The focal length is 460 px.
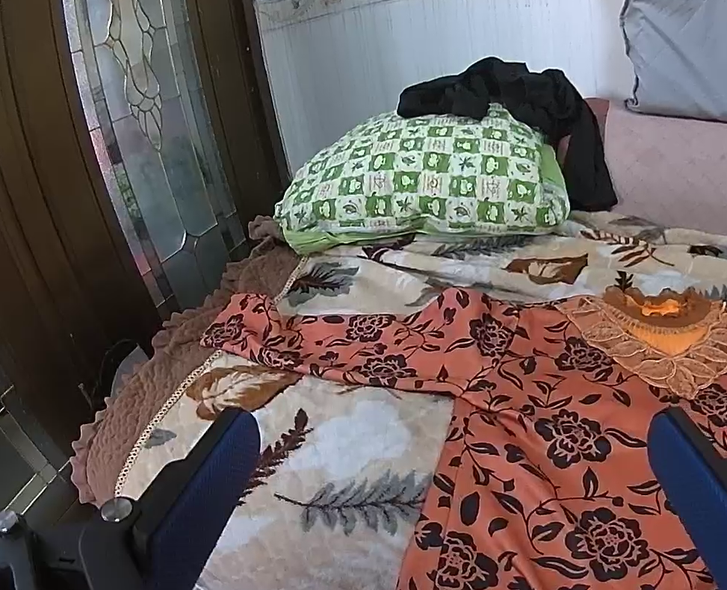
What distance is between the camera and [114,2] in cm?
80.4

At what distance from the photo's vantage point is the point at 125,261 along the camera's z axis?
0.98 meters

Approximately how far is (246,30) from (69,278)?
0.83 metres

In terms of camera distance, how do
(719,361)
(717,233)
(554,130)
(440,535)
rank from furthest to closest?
(554,130) > (717,233) > (719,361) > (440,535)

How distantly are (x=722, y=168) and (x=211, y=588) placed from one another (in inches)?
37.39

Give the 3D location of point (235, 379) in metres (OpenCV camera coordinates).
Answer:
(-0.174, 0.113, 0.594)

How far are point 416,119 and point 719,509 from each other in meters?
0.83

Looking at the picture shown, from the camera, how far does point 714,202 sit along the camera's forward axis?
2.009ft

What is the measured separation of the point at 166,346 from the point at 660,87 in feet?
3.27

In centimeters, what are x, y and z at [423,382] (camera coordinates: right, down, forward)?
(6.5, 9.8, 50.2)

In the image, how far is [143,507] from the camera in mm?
77

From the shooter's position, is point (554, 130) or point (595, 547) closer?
point (595, 547)

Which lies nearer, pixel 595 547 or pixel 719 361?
pixel 595 547

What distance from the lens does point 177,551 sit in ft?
0.24

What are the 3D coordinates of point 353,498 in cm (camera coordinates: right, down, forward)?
(-1.6, 19.3, 40.9)

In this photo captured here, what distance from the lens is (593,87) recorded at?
87.9cm

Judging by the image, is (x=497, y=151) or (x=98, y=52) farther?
(x=98, y=52)

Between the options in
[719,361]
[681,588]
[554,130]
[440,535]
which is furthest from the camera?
[554,130]

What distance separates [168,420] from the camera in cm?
55.0

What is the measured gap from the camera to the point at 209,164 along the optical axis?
1.17 metres

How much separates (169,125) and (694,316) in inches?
46.38

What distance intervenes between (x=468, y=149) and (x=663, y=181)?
0.36 meters

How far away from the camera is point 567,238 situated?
73.6 centimetres
